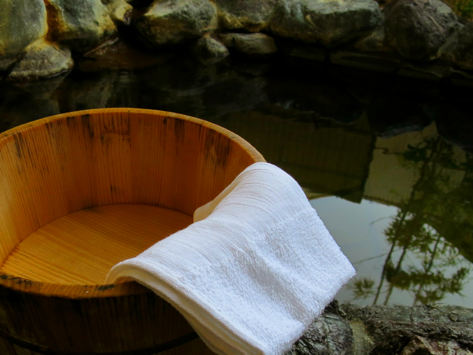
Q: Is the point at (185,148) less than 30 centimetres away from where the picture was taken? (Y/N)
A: N.
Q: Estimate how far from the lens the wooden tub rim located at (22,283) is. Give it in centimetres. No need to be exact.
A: Around 47 centimetres.
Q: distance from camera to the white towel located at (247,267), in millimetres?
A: Around 494 millimetres.
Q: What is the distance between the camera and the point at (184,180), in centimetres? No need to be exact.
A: Around 73 centimetres.
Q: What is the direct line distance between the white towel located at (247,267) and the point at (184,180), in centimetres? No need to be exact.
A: Around 25 centimetres.
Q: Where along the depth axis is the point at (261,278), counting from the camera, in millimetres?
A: Around 499 millimetres.
